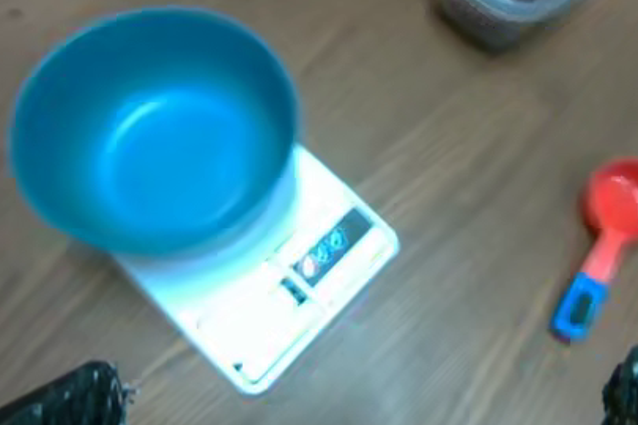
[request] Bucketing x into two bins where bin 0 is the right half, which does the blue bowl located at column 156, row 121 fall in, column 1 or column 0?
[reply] column 1
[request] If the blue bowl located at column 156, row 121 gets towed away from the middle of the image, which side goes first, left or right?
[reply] left
